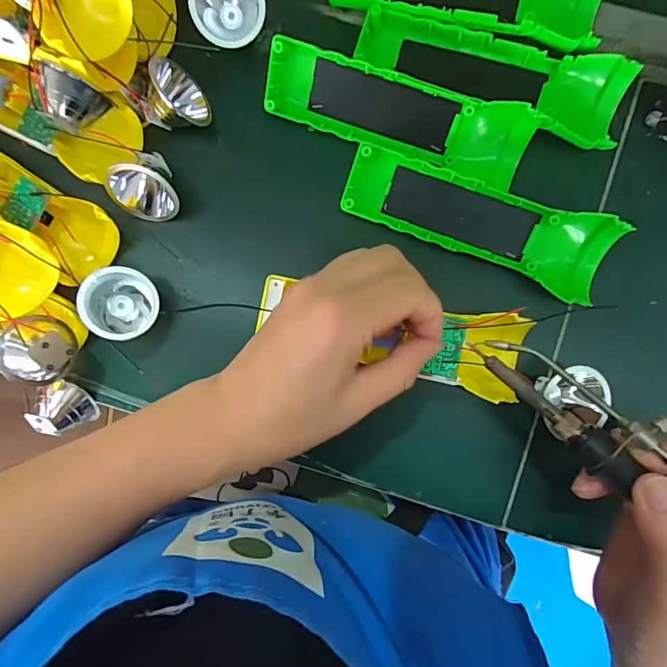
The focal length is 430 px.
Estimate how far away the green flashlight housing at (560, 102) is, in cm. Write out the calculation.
Opposite edges: (362, 27), (617, 108)
Physical size ≈ 15.4 cm
Size in the image = √((617 - 362)² + (108 - 27)²) = 268 px
Distance from the camera = focal length × physical size / size in the image = 430 × 15.4 / 268 = 24.7 cm
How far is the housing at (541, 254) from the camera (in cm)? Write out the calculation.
Opposite edges: (344, 186), (602, 260)
Physical size ≈ 16.2 cm
Size in the image = √((602 - 344)² + (260 - 186)²) = 268 px
Distance from the camera = focal length × physical size / size in the image = 430 × 16.2 / 268 = 26.0 cm
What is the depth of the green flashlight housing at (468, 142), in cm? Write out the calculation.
Opposite edges: (266, 77), (525, 151)
Physical size ≈ 16.3 cm
Size in the image = √((525 - 266)² + (151 - 77)²) = 269 px
Distance from the camera = focal length × physical size / size in the image = 430 × 16.3 / 269 = 26.1 cm
